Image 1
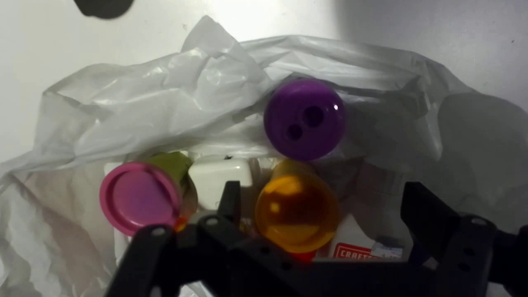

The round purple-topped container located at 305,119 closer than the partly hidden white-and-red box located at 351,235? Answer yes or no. yes
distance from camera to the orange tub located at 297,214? Its depth is about 7.3 inches.
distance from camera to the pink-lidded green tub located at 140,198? Roughly 7.4 inches.
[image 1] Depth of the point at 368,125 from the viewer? The point at 368,125 sits about 7.6 inches away.
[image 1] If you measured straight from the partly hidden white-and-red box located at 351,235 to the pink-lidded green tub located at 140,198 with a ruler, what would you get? roughly 5.5 inches
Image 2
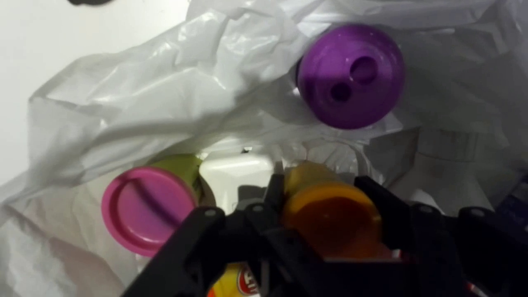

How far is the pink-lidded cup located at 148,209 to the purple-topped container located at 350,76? Close to 4.7 inches.
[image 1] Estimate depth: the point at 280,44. About 6.3 inches.
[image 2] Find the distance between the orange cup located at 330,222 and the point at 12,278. Somewhere around 5.4 inches.
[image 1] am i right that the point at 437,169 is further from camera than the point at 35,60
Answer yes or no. no
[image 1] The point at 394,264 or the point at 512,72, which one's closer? It's the point at 394,264.
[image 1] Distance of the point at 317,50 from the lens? About 6.3 inches.
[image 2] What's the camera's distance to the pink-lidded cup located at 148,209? The pink-lidded cup located at 148,209 sits about 6.2 inches away.
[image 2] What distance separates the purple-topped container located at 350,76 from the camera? That's 5.0 inches.
